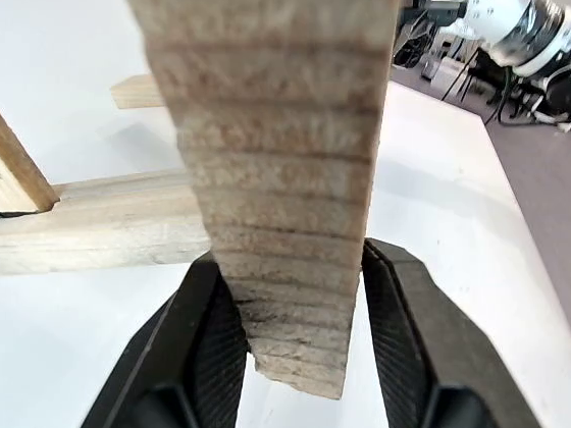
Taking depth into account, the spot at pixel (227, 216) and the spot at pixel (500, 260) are 34.0 cm apart.
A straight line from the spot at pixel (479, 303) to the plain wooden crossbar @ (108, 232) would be 27.7 cm long.
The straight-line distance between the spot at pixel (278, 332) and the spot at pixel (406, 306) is 3.5 cm.
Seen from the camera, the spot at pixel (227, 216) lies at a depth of 6.2 cm.
